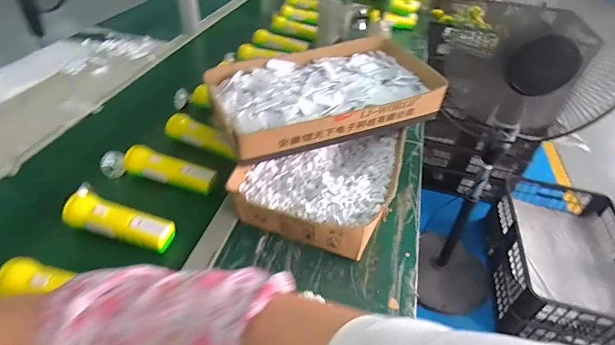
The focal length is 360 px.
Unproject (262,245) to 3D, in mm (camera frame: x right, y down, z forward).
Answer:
(-71, 116, 566)

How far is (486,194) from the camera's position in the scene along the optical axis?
171.4 cm

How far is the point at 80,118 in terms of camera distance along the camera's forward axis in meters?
0.779

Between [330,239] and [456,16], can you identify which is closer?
[330,239]

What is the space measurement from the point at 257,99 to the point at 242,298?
0.410 m

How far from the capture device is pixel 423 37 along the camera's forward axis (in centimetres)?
128.8

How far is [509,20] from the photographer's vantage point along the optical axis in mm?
862

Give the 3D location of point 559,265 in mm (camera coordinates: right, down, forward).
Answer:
(968, 358, 1371)

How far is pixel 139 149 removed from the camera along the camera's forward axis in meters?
0.652

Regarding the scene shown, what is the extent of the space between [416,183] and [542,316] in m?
0.801

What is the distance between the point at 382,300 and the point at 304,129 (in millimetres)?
290

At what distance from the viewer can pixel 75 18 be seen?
1.509 m

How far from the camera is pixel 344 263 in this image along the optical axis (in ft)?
1.817

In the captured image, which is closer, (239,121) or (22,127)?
(239,121)

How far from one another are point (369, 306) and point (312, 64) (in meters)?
0.486

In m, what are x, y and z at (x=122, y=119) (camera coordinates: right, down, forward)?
(-0.454, -0.131, 0.878)

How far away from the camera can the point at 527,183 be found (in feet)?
5.069

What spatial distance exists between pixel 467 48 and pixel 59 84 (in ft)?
4.183

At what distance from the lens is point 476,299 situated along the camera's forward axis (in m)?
1.309

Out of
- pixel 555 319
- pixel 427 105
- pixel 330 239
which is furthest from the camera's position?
pixel 555 319

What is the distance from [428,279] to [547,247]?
0.508 metres

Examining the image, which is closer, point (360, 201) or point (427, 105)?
point (360, 201)

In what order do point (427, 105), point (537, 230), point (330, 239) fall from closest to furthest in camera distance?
point (330, 239) < point (427, 105) < point (537, 230)
